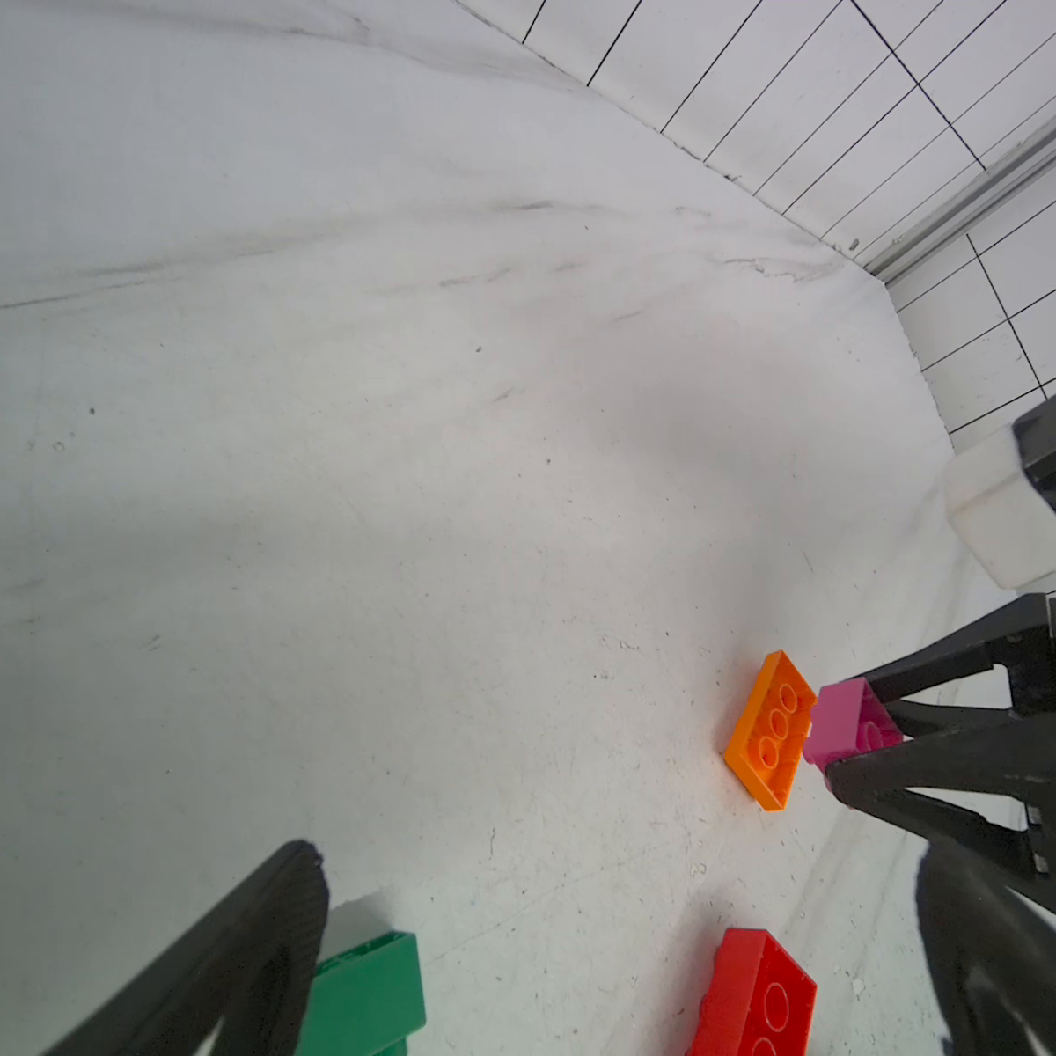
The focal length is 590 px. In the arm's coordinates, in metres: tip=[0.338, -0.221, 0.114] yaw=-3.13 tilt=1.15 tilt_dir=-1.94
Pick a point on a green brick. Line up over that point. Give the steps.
Green brick: at (368, 995)
Spot straight below the gripper: (382, 884)
Error right in the image: about -0.004 m
Error up in the image: about -0.021 m
Image right, in the arm's axes = (cos(yaw), sin(yaw)) = (cos(-3.13), sin(-3.13)) = (-1.000, -0.012)
Image up, in the arm's axes = (-sin(yaw), cos(yaw)) = (0.012, -1.000)
Move = error right * image right + error up * image up = -0.004 * (-1.000, -0.012) + (-0.021) * (0.012, -1.000) = (0.004, 0.021) m
Goal = tip + move = (0.338, -0.221) + (0.004, 0.021) = (0.342, -0.200) m
Distance to move = sqrt(0.004^2 + 0.021^2) = 0.021 m
Lined up to begin with (within 0.02 m)? 0.021 >= 0.02, so no
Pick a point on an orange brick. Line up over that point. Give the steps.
Orange brick: at (771, 730)
Spot straight below the gripper: (382, 884)
Error right in the image: about 0.161 m
Error up in the image: about 0.061 m
Image right, in the arm's axes = (cos(yaw), sin(yaw)) = (cos(-3.13), sin(-3.13)) = (-1.000, -0.012)
Image up, in the arm's axes = (-sin(yaw), cos(yaw)) = (0.012, -1.000)
Move = error right * image right + error up * image up = 0.161 * (-1.000, -0.012) + 0.061 * (0.012, -1.000) = (-0.160, -0.063) m
Goal = tip + move = (0.338, -0.221) + (-0.160, -0.063) = (0.178, -0.284) m
Distance to move = sqrt((-0.160)^2 + (-0.063)^2) = 0.172 m
Lined up to begin with (within 0.02 m)? 0.172 >= 0.02, so no
